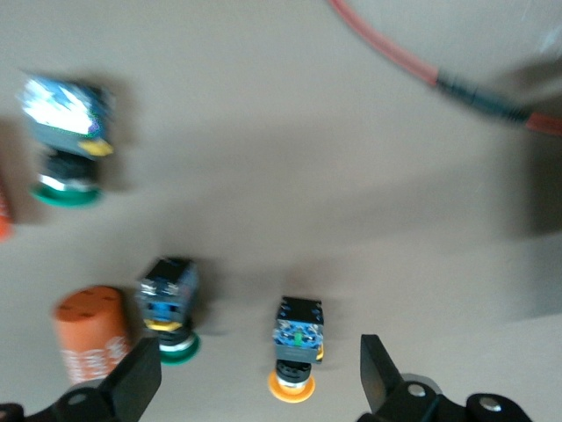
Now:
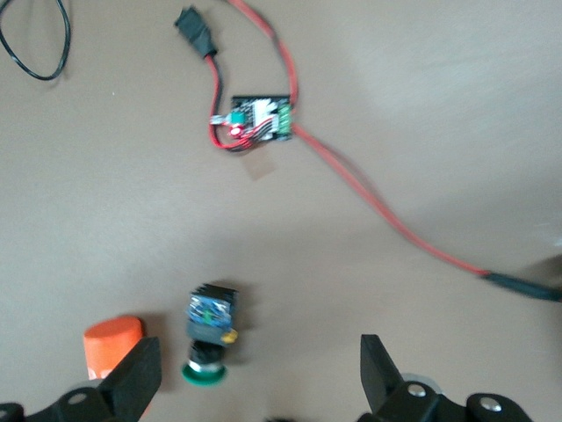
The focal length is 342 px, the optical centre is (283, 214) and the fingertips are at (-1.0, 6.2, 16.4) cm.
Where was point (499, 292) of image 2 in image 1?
[451, 109]
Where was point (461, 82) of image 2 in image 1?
out of view
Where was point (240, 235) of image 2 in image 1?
out of view
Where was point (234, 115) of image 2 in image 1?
out of view
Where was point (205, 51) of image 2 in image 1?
out of view
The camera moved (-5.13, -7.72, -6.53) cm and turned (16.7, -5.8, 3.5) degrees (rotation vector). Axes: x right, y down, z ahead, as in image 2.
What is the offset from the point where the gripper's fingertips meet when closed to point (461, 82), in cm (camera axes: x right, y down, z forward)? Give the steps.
Match in image 1: out of view, so can't triangulate
Depth ≈ 25.2 cm
Right of the camera ≈ 13.3 cm
Down from the camera ≈ -9.9 cm
Offset = (right, down, depth) - fingertips = (13.3, -9.9, 25.2) - (-1.0, 6.2, 16.4) = (14.3, -16.1, 8.8) cm
Between the fingers? no
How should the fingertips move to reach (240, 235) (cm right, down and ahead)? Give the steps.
Match in image 1: out of view, so can't triangulate
Depth ≈ 29.4 cm
Right of the camera = (x - centre x) × depth / focal length = (240 - 283) × 29.4 / 342 = -3.7 cm
Down from the camera = (y - centre y) × depth / focal length = (235 - 214) × 29.4 / 342 = 1.8 cm
Offset = (right, down, depth) - fingertips = (-3.7, 1.8, 29.4) - (-1.0, 6.2, 16.4) = (-2.7, -4.4, 13.0) cm
Between the fingers? no
